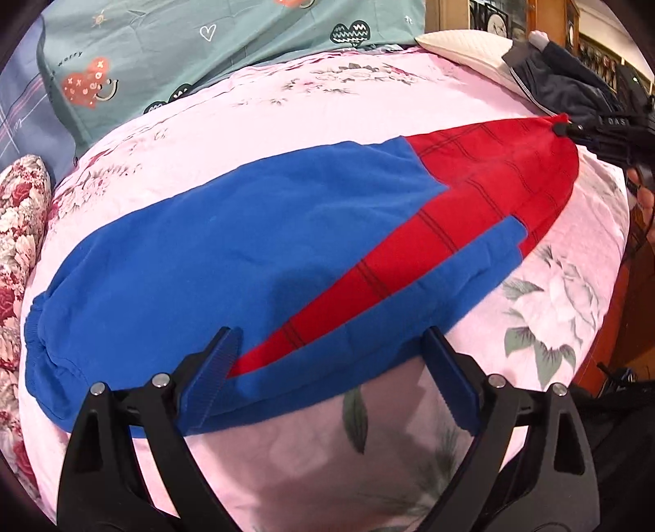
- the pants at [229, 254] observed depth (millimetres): 152
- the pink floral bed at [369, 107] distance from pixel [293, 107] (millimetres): 116
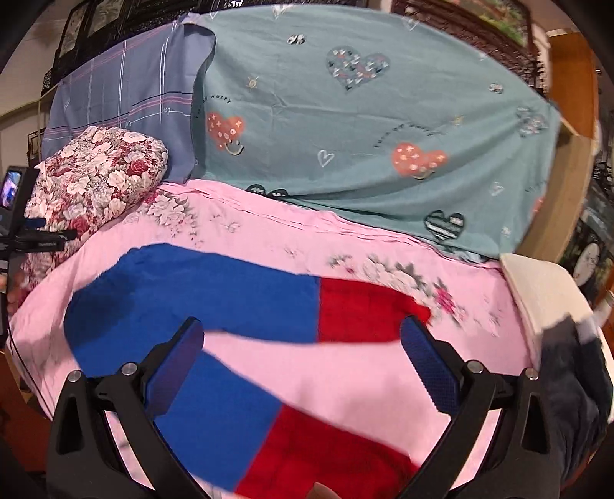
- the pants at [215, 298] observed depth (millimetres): 390
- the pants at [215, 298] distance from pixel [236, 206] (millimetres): 354
